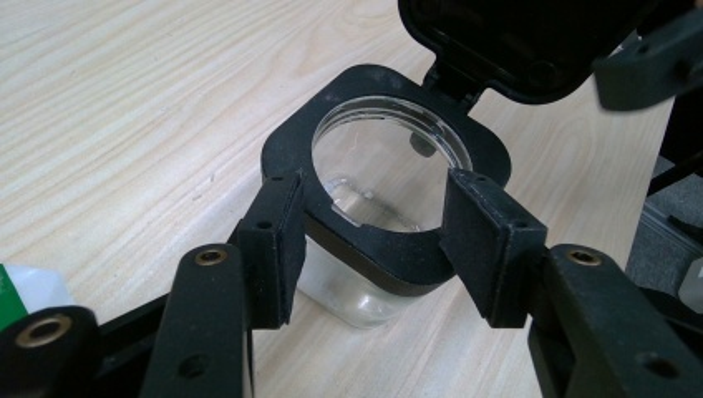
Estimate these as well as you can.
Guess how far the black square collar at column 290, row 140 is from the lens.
Its depth is about 10.5 cm.
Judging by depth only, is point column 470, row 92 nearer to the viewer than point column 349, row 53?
yes
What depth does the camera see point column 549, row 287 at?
Estimated at 7.0 cm.
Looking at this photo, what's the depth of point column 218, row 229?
Its depth is about 18.5 cm.
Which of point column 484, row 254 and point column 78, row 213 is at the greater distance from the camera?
Point column 78, row 213 is deeper.
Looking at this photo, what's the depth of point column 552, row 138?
Depth: 27.2 cm.
